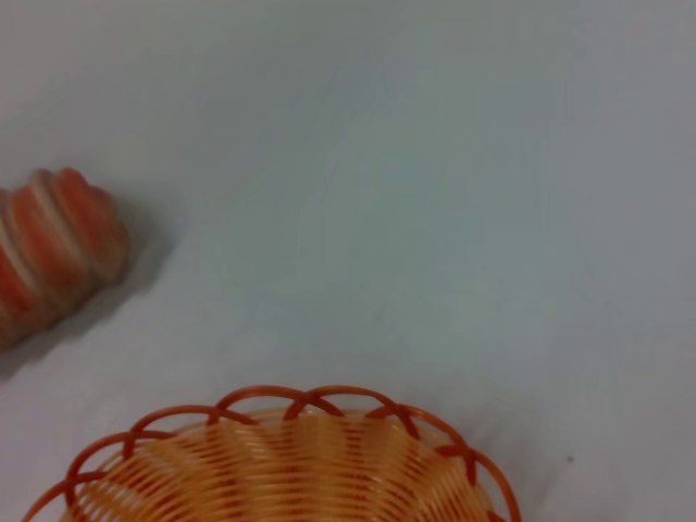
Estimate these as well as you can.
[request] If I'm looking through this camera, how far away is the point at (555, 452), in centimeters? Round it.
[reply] 26 cm
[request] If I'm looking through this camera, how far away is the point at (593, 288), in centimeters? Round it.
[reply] 28 cm
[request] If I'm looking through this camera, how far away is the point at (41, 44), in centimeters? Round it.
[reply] 39 cm
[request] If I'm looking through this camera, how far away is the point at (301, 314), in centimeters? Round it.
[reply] 30 cm
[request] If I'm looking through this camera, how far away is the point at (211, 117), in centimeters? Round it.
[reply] 35 cm
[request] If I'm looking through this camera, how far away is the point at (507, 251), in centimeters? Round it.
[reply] 29 cm
